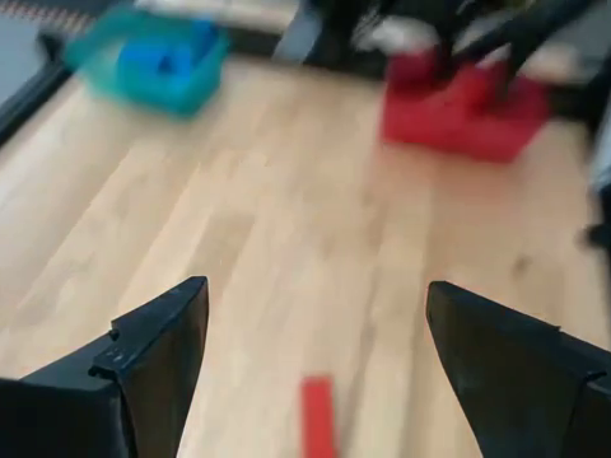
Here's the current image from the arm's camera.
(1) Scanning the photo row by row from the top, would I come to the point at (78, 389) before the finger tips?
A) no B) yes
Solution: A) no
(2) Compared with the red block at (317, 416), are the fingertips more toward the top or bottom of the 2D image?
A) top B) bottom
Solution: A) top
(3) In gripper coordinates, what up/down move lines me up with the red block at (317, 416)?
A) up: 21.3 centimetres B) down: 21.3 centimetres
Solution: B) down: 21.3 centimetres
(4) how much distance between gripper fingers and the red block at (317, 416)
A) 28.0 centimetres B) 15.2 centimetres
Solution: A) 28.0 centimetres
